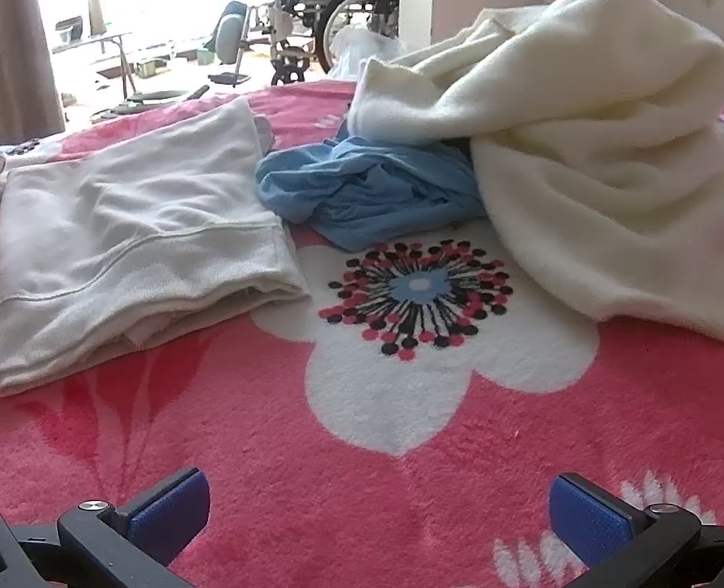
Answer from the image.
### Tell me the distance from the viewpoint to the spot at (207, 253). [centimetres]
About 36.0 centimetres from the camera.

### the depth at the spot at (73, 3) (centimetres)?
Somewhere near 156.8 centimetres.

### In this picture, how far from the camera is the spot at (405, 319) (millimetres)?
345 millimetres.

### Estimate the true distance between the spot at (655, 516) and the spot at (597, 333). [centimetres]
Close to 26.8 centimetres.

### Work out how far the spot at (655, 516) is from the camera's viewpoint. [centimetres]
The spot at (655, 516) sits about 8.5 centimetres away.

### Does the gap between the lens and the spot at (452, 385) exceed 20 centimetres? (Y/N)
Y.

